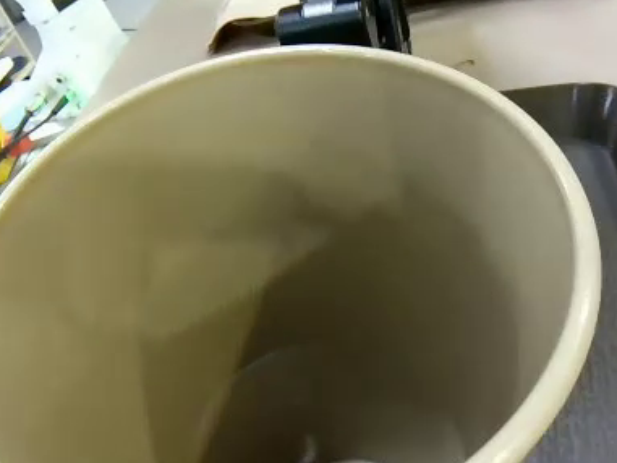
Judging by eye, the spot at pixel (59, 400) is 9.1 centimeters from the camera.
The Euclidean distance from the spot at pixel (300, 271) to the spot at pixel (172, 444) measures 5.0 centimeters.
Measured from the camera, the spot at pixel (117, 431) is 10.7 centimeters away.
Weighing the spot at pixel (381, 452) against the spot at pixel (300, 271) for camera distance, the nearer is the spot at pixel (300, 271).
